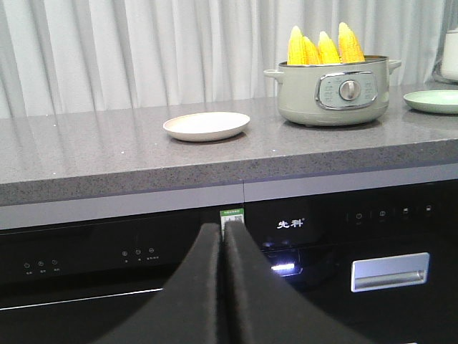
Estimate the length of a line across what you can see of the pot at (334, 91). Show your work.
True size ≈ 12.3 cm
Edges: (332, 63), (337, 125)
Size in pixels = sqrt((337 - 332)^2 + (125 - 63)^2) = 62 px
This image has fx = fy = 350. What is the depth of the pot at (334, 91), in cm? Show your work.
Depth = focal length * true size / size in pixels = 350 * 12.3 / 62 = 69.4 cm
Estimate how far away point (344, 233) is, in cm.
69.5
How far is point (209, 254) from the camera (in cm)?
9.4
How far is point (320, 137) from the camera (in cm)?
70.4
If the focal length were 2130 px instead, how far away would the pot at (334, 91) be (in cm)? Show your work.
Depth = focal length * true size / size in pixels = 2130 * 12.3 / 62 = 422.6 cm
